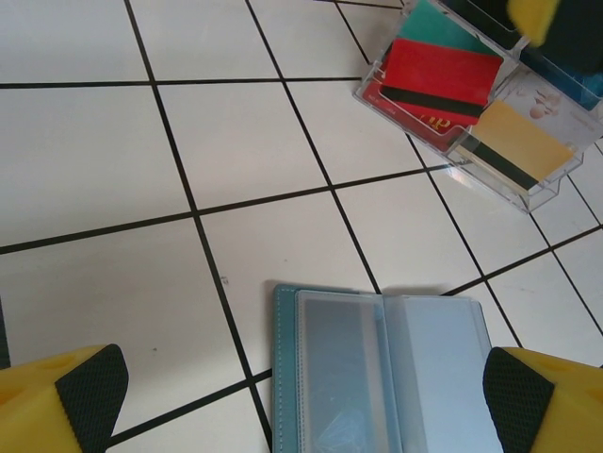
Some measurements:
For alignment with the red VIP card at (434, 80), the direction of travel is right.
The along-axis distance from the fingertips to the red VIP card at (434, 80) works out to 0.257 metres.
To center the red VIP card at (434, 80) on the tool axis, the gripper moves 0.108 metres to the right and 0.046 metres up.
